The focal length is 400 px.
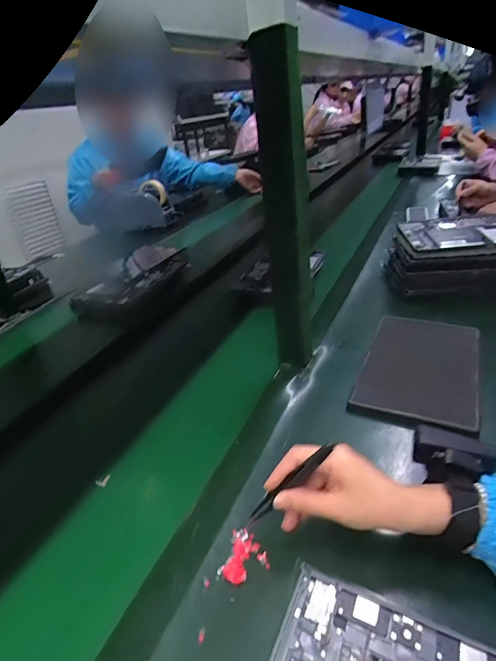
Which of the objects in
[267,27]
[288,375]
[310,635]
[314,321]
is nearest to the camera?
[310,635]

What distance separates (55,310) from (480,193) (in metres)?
1.197

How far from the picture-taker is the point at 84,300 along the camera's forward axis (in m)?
0.927

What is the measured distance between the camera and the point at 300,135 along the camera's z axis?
45.8 centimetres

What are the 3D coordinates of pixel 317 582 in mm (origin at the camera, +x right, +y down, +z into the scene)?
(56, 204, 322)

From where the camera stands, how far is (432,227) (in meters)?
0.841

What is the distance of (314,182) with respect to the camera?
2.565m

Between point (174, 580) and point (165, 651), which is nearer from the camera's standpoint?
point (165, 651)

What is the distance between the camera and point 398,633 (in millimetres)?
290

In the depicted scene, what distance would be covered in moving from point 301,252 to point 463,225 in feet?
1.593

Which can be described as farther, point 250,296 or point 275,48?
point 250,296

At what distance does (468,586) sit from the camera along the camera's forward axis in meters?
0.337

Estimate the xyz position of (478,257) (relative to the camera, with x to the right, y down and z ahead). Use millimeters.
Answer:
(427, -134, 739)

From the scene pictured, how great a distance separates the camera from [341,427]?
1.635 ft

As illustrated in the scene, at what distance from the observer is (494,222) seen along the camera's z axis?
81.5 cm

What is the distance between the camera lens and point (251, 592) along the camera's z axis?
0.345m

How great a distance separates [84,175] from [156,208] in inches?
19.41

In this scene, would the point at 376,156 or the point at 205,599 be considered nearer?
the point at 205,599

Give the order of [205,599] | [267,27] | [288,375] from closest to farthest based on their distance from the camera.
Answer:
[205,599]
[267,27]
[288,375]

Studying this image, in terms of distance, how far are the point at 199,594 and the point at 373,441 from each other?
249 millimetres

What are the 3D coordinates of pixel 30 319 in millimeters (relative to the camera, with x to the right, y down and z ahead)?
(-520, -27, 954)

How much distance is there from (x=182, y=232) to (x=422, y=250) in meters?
1.005

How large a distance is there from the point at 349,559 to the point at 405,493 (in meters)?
0.090
